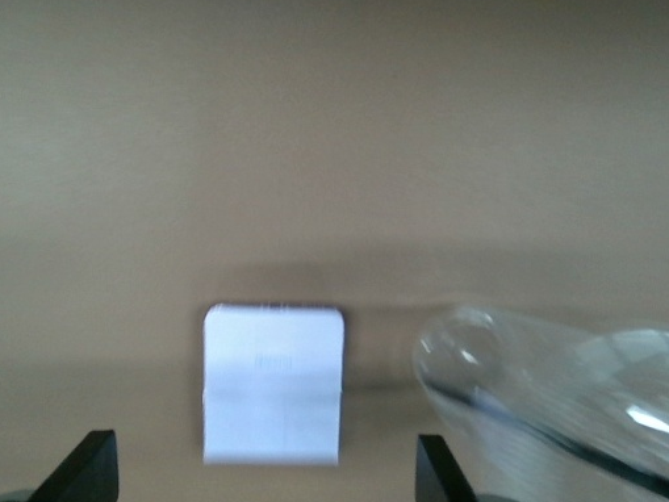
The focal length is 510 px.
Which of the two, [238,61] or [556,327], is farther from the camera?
[556,327]

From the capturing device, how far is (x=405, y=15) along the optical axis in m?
0.286

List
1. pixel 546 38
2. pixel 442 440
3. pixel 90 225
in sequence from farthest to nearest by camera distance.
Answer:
1. pixel 546 38
2. pixel 90 225
3. pixel 442 440

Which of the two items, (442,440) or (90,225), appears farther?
(90,225)

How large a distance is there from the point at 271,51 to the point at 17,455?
0.272m

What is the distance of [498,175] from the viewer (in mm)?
301

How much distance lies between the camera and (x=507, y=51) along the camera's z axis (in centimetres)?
29.5

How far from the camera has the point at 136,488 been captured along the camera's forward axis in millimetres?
291

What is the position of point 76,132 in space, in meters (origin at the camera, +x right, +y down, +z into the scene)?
(-0.140, -0.065, 0.268)

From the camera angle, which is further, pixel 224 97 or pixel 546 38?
pixel 546 38

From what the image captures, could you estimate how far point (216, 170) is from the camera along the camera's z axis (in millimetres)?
280

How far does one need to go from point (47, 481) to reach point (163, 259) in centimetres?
17.6

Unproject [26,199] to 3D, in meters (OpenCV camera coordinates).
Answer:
(-0.168, -0.029, 0.268)

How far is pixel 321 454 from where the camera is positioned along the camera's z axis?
0.293 meters

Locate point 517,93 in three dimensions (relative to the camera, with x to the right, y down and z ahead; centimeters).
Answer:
(10.4, -9.0, 29.8)

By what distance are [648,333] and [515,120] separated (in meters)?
0.157

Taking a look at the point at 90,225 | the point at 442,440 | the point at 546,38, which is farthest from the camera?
the point at 546,38

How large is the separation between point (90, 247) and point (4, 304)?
5.8cm

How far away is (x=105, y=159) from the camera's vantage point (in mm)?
272

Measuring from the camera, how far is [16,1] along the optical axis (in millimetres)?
258

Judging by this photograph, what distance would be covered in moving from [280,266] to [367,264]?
5.0 cm

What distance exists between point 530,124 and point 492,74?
0.119ft

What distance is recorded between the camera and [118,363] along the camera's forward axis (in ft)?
0.929
